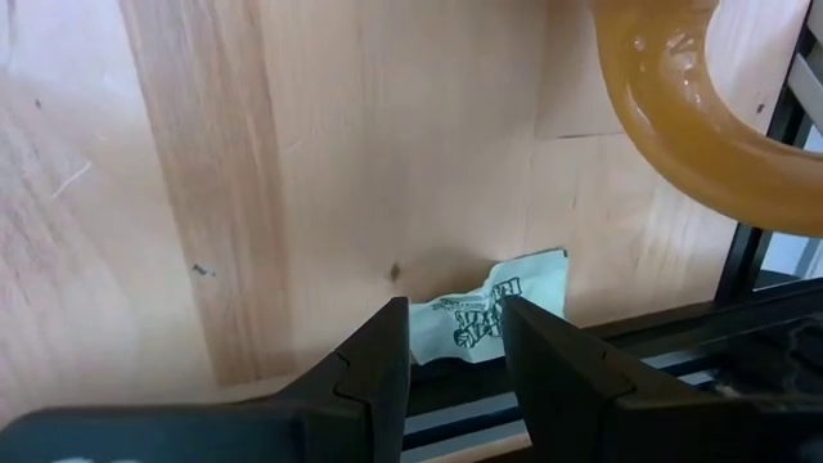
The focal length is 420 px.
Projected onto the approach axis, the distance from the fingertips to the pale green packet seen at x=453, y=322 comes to 2.2 centimeters.
